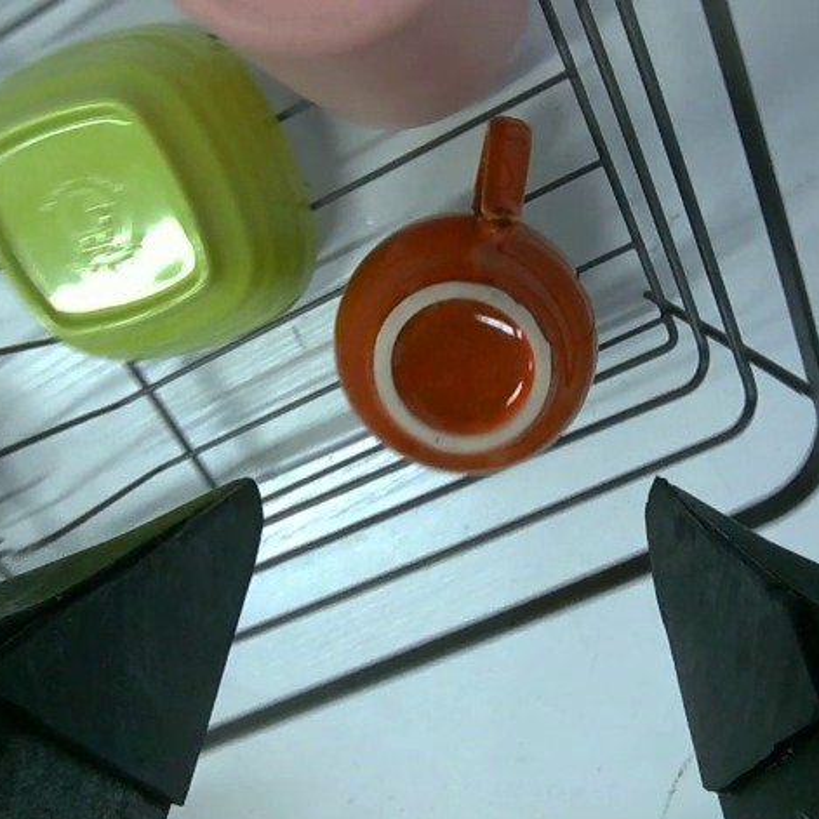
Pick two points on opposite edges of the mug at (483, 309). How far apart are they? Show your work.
Physical size ≈ 7.4 cm
Opposite edges: (400, 231), (583, 402)
Size in the image = sqrt((583 - 400)^2 + (402 - 231)^2) = 250 px
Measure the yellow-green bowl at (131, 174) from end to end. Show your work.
Physical size ≈ 9.2 cm
Opposite edges: (2, 266), (279, 128)
Size in the image = sqrt((279 - 2)^2 + (266 - 128)^2) = 309 px
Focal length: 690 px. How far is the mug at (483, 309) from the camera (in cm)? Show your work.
Distance = focal length * physical size / size in the image = 690 * 7.4 / 250 = 20.4 cm
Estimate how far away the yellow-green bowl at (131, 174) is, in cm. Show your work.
Distance = focal length * physical size / size in the image = 690 * 9.2 / 309 = 20.5 cm
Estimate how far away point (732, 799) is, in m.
0.100
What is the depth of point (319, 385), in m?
0.285
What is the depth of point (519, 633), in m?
0.334
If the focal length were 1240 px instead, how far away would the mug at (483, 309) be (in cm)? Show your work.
Distance = focal length * physical size / size in the image = 1240 * 7.4 / 250 = 36.7 cm
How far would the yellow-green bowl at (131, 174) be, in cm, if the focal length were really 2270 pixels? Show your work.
Distance = focal length * physical size / size in the image = 2270 * 9.2 / 309 = 67.6 cm
